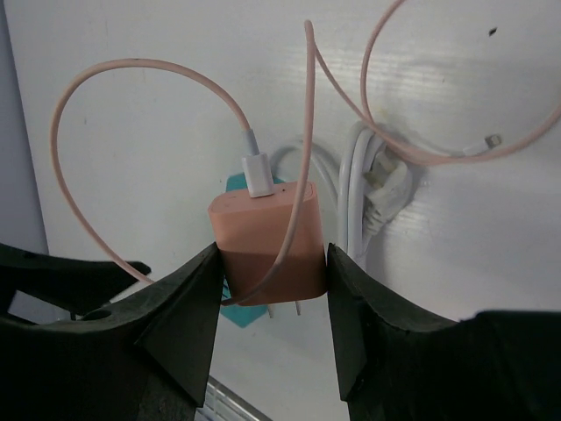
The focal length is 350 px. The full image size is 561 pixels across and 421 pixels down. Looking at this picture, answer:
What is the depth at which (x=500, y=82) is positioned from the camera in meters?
0.204

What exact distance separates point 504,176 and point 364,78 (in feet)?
0.380

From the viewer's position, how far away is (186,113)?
369 millimetres

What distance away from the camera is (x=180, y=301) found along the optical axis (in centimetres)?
8.6

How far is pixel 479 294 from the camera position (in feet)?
0.791

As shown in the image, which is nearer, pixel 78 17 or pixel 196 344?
pixel 196 344

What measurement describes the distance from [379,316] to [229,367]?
422 mm

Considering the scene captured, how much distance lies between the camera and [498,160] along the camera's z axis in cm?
21.4

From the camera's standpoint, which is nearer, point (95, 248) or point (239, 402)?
point (239, 402)

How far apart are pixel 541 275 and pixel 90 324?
251 mm

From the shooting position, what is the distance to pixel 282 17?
0.906 feet

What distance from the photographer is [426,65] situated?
225 mm

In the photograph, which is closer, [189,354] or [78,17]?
[189,354]

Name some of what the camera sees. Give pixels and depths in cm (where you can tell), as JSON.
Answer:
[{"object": "plug", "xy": [264, 219], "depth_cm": 12.7}, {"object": "pink cable", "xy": [131, 63]}]

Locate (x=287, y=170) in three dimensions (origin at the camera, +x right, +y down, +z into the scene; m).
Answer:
(0.000, -0.034, 0.310)

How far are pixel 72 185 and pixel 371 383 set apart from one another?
2.097 feet

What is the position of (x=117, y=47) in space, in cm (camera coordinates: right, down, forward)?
(-20.5, -19.4, 41.2)

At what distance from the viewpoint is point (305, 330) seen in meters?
0.347
